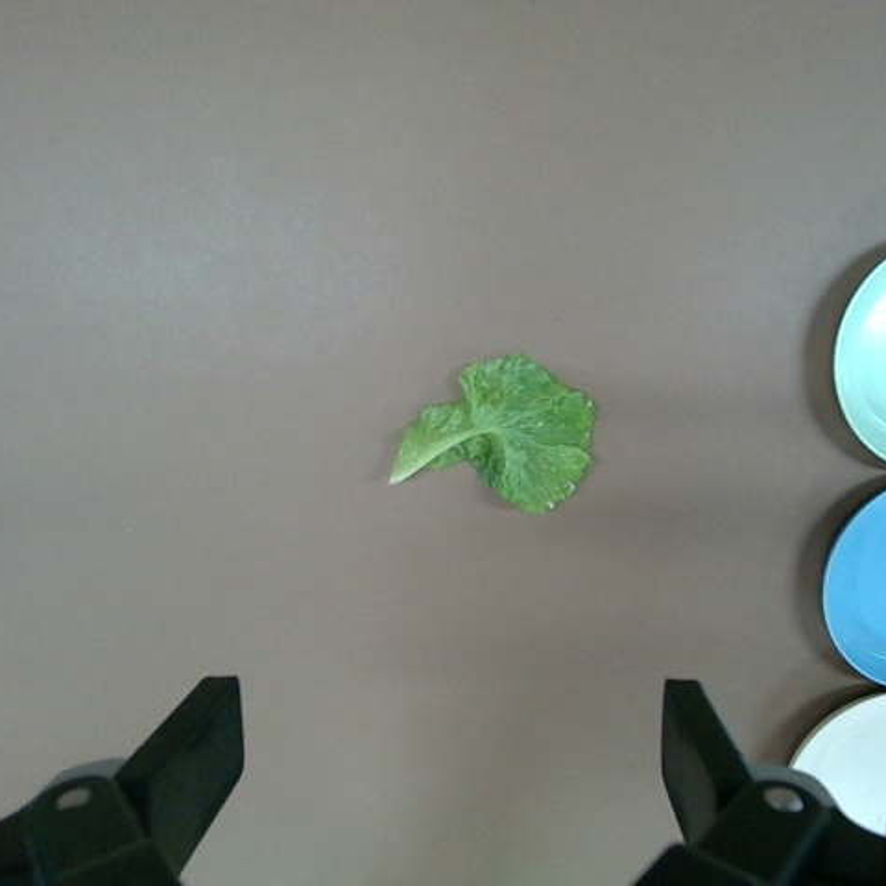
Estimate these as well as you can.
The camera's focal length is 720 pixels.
Question: Find the gripper displacement, left-right and up-down in the camera view, that aligns it with the lettuce.
Answer: 29 millimeters right, 46 millimeters up

Question: How far is the lettuce from me, looking through this camera?
Answer: 578 millimeters

